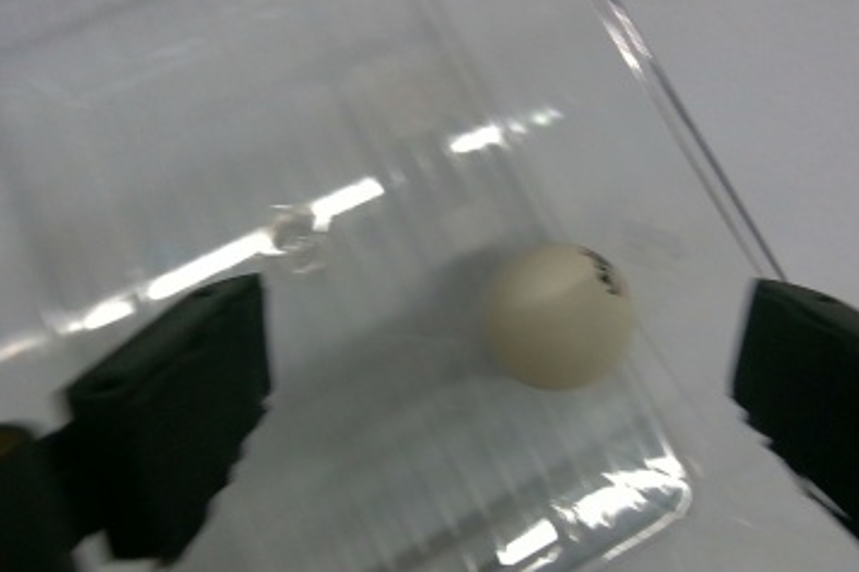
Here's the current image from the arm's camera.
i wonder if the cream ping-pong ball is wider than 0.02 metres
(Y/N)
Y
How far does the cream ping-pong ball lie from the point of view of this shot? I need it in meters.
Looks like 0.140 metres.
